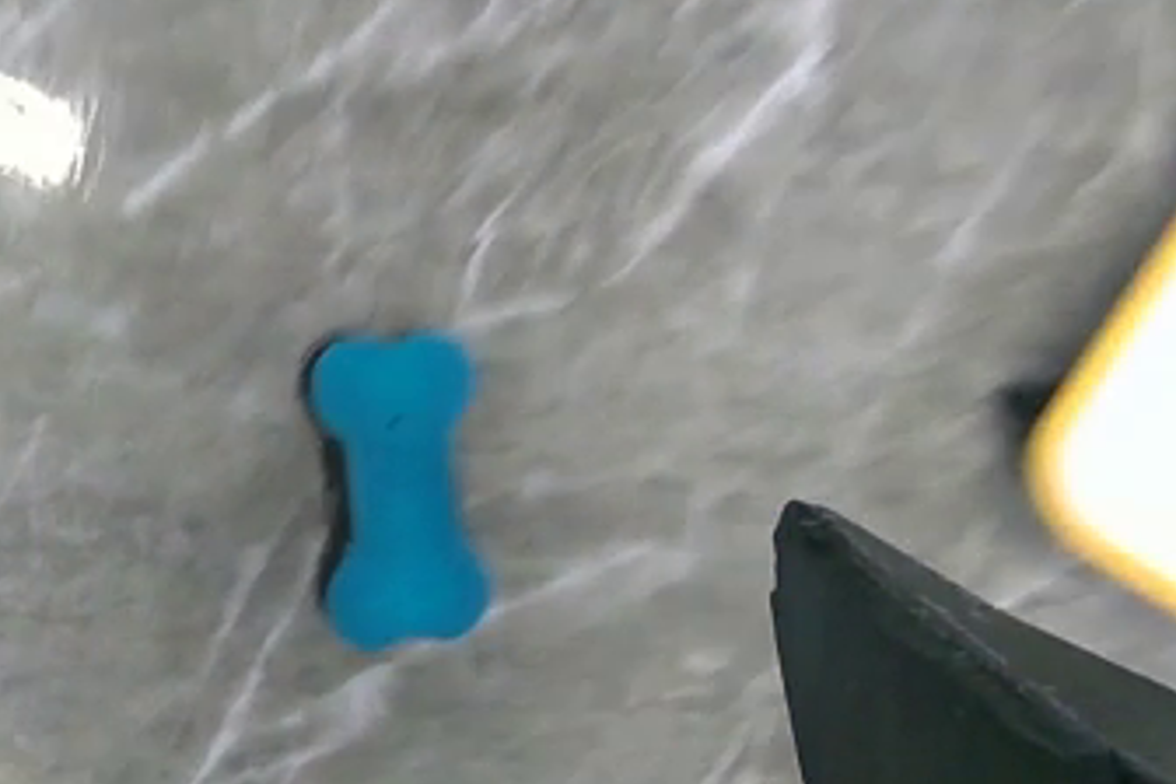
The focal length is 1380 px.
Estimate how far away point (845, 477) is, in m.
0.37
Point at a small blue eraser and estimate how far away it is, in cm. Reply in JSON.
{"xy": [393, 488], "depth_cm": 31.3}
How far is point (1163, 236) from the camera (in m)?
0.39
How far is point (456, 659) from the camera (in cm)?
34.4
